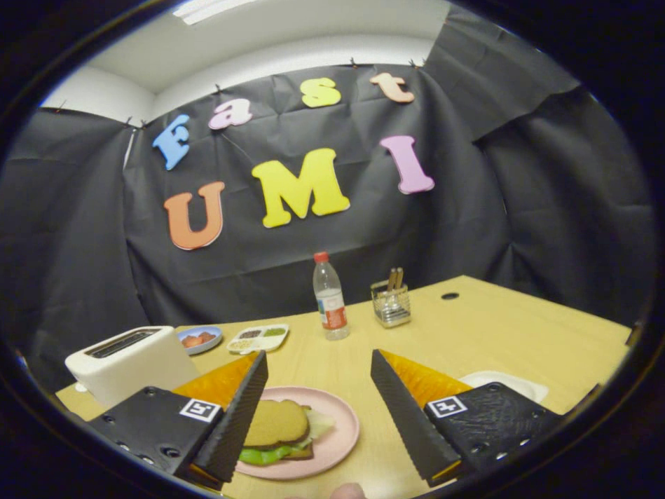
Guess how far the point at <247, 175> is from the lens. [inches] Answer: 34.2 inches
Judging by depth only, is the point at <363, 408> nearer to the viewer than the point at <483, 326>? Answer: yep
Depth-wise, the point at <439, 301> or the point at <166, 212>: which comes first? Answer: the point at <439, 301>
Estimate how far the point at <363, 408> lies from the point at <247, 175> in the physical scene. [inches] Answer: 38.3 inches
